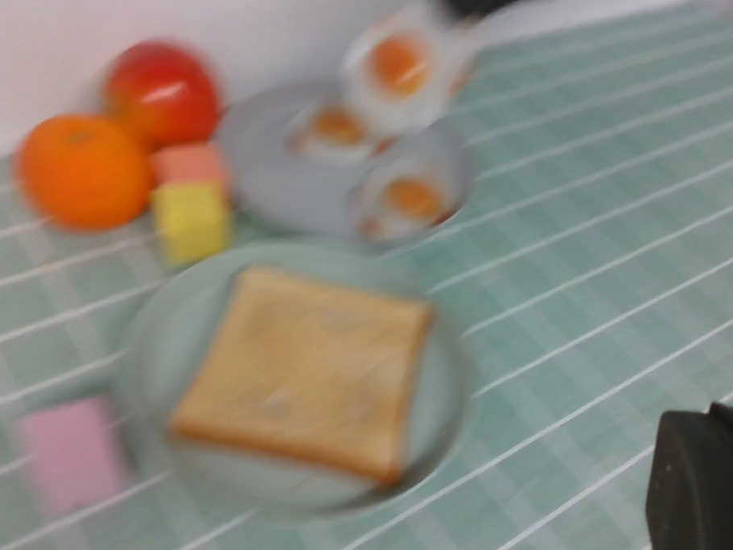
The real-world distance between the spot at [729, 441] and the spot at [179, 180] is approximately 41 cm.
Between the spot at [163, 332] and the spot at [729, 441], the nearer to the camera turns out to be the spot at [729, 441].
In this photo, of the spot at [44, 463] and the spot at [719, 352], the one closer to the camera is the spot at [44, 463].
